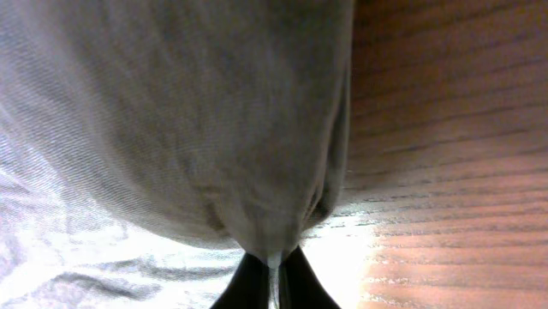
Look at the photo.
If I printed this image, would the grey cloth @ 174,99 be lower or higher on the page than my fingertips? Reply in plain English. The grey cloth @ 174,99 is higher in the image.
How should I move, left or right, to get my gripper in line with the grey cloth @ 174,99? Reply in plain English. To bring the tool in line with the grey cloth @ 174,99, nudge it left.
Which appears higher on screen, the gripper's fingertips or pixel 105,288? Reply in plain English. The gripper's fingertips are higher in the picture.
